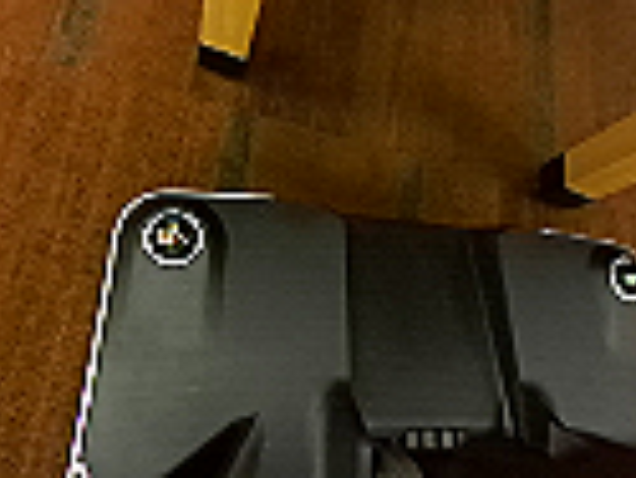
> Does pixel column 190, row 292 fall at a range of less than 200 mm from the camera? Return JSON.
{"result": false}
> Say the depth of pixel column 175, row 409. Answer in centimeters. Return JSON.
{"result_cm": 41.1}
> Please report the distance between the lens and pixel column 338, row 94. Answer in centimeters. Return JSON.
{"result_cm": 87.6}
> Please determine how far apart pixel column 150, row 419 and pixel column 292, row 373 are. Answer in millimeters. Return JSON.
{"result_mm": 129}
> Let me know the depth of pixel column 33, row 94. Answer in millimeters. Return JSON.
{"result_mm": 727}
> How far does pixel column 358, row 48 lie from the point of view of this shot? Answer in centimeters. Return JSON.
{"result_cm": 91.8}
